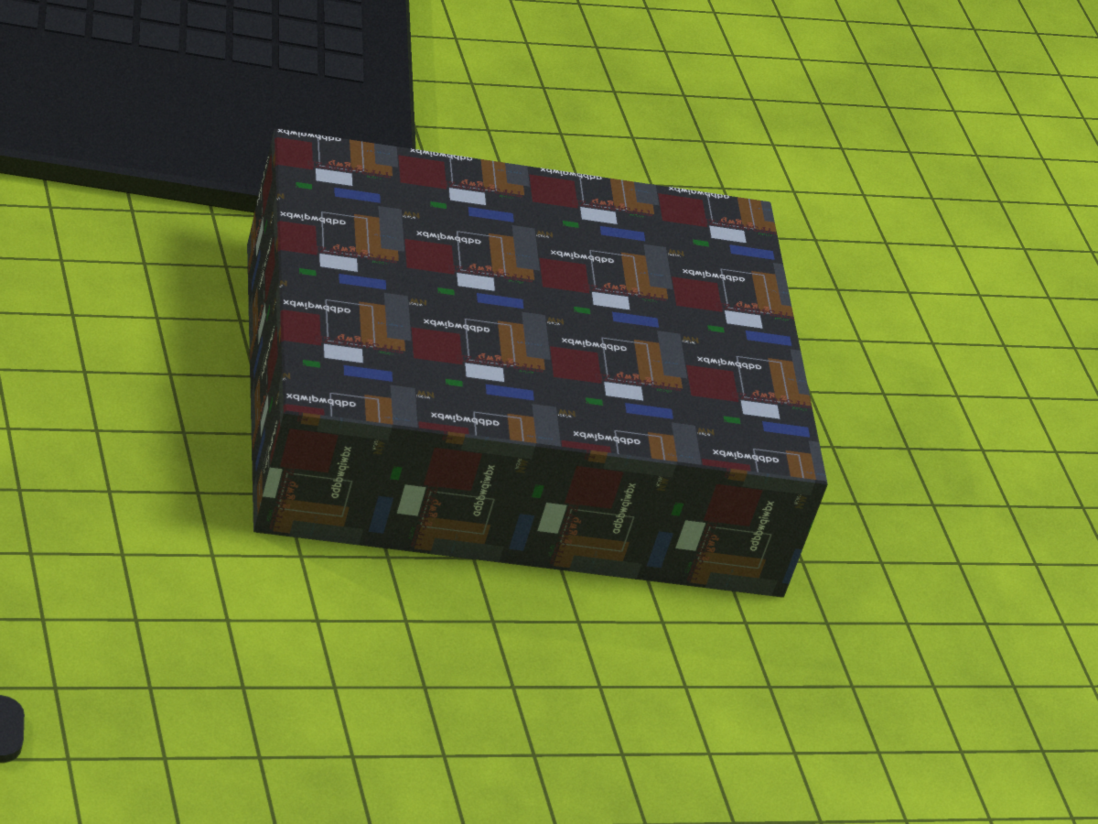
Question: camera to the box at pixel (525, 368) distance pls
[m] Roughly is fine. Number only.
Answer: 1.3

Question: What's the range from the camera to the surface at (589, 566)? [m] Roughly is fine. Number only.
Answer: 1.3

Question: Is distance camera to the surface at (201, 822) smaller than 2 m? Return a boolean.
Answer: true

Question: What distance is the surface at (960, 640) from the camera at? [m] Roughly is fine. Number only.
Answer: 1.3

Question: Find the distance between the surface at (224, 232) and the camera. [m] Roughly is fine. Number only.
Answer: 1.4

